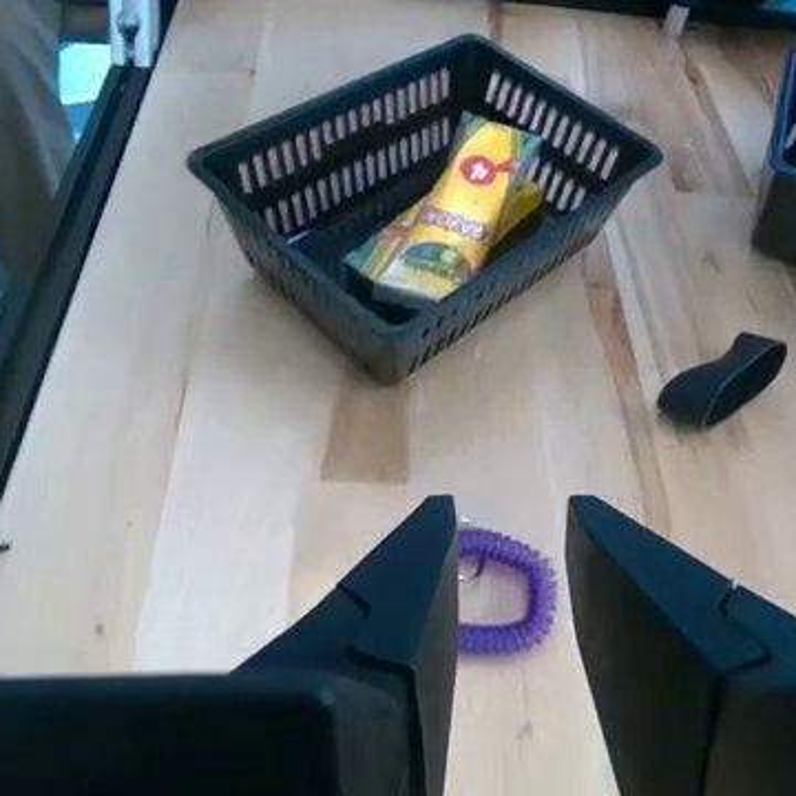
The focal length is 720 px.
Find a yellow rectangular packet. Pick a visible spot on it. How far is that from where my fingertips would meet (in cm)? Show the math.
Where the fingertips would meet: pixel (527, 518), depth ≈ 10.9 cm
Yellow rectangular packet: pixel (447, 211), depth ≈ 28.0 cm
Ahead = object depth - fingertip depth = 28.0 - 10.9 = 17.1 cm
Right of the fingertips ≈ -1.5 cm
Down from the fingertips ≈ -9.1 cm
Total distance = √(ahead² + right² + down²) = √(17.1² + (-1.5)² + (-9.1)²) = 19.4 cm
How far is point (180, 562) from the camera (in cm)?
22.7
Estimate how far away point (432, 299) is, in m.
0.269
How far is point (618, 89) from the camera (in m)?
0.417
